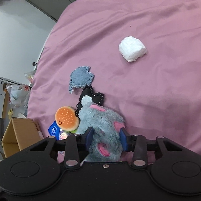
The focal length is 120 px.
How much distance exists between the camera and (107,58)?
21.6 centimetres

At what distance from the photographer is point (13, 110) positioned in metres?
1.462

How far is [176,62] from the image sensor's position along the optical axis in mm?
143

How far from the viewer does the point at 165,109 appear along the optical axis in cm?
14.3

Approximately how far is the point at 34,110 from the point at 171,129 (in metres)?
0.362

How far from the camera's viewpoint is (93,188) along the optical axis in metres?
0.039

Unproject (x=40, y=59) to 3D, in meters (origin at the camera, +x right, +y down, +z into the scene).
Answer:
(-0.218, -0.146, 0.358)

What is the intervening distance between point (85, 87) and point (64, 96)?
0.067 m

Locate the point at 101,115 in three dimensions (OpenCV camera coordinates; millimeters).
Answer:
(1, 18, 139)

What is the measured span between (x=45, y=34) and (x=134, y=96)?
1434mm

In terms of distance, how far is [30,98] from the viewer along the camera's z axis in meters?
0.350

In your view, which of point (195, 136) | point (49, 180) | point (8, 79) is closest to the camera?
point (49, 180)

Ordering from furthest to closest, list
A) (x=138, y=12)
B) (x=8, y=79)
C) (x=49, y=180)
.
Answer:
(x=8, y=79), (x=138, y=12), (x=49, y=180)

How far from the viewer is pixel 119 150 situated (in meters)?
0.129

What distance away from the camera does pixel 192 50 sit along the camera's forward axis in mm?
129

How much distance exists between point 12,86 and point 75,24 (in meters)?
1.220

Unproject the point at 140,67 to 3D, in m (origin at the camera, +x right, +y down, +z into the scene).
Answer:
(0.066, -0.054, 0.176)

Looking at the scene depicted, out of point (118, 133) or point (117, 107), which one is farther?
point (117, 107)

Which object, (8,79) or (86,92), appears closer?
(86,92)

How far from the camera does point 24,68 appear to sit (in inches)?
40.72

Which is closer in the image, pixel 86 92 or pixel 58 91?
pixel 86 92

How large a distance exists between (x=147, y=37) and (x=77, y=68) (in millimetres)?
158
